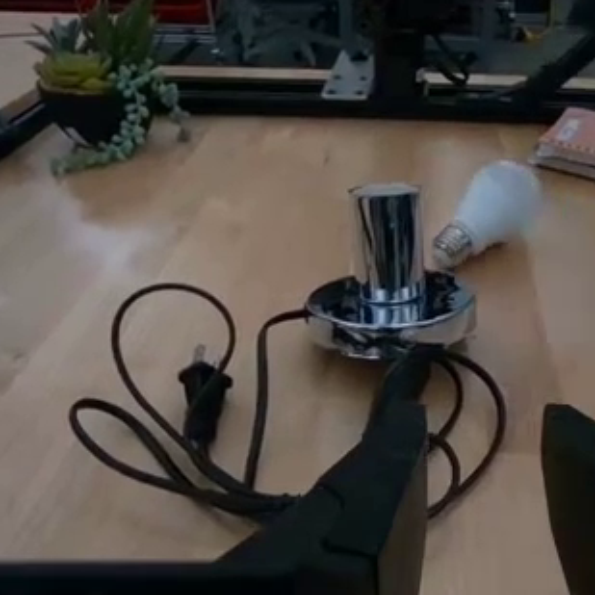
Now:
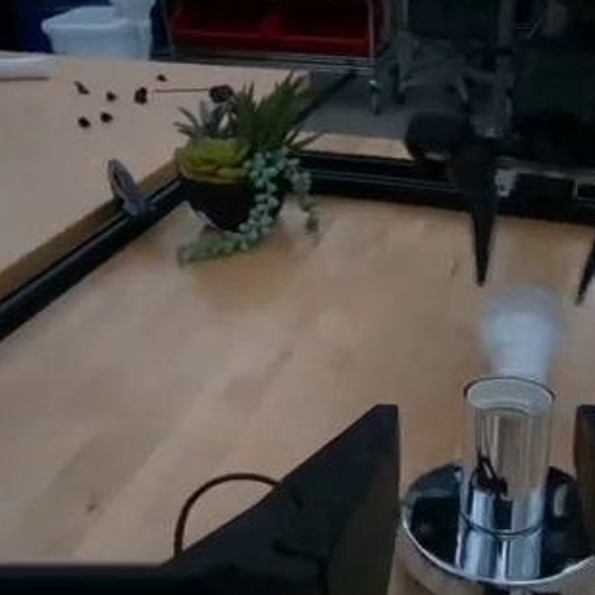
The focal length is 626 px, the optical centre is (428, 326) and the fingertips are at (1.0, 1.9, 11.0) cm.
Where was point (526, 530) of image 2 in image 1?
[412, 300]
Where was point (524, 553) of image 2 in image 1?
[412, 311]
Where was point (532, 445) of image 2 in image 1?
[408, 222]
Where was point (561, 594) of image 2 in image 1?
[443, 342]
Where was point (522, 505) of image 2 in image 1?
[405, 276]
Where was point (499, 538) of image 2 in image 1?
[391, 307]
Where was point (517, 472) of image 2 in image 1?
[398, 243]
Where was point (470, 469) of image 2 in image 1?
[363, 270]
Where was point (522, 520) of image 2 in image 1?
[409, 292]
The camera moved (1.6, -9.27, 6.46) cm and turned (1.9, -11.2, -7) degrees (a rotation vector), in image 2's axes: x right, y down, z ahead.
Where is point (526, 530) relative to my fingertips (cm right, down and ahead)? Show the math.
Match in image 1: (412, 300)
Lens distortion: small
With the camera's turn undone = (412, 300) rotated by (-1.9, 11.2, 7) degrees = (537, 326)
Shift in y = 326 - 530 = -204 px
Pixels from centre = 326 - 326 = 0 px
Depth = (focal length * move down - pixels from centre * move ahead) / shift = (626 * (-9.27) - 0 * 6.46) / (-204) = (-5803.02 - 0) / (-204) = -5803.02 / (-204) = 28.4 cm
Right of the camera = (x - centre x) * depth / focal length = (526 - 428) * 28.4 / 626 = 4.4 cm
Down from the camera = (y - centre y) * depth / focal length = (530 - 326) * 28.4 / 626 = 9.3 cm
Offset = (right, down, depth) - fingertips = (4.4, 9.3, 28.4) - (1.0, 1.9, 11.0) = (3.4, 7.4, 17.4) cm
Between the fingers? no
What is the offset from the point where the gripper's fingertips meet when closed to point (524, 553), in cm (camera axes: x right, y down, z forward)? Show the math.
Match in image 1: (412, 311)
Lens distortion: small
With the camera's turn undone = (412, 311) rotated by (-1.9, 11.2, 7) degrees = (536, 337)
Shift in y = 337 - 553 = -216 px
Pixels from centre = 337 - 326 = 11 px
Depth = (focal length * move down - pixels from centre * move ahead) / shift = (626 * (-9.27) - 11 * 6.46) / (-216) = (-5803.02 - 71.06) / (-216) = -5874.08 / (-216) = 27.2 cm
Right of the camera = (x - centre x) * depth / focal length = (524 - 428) * 27.2 / 626 = 4.2 cm
Down from the camera = (y - centre y) * depth / focal length = (553 - 326) * 27.2 / 626 = 9.9 cm
Offset = (right, down, depth) - fingertips = (4.2, 9.9, 27.2) - (1.0, 1.9, 11.0) = (3.2, 8.0, 16.2) cm
Between the fingers? no
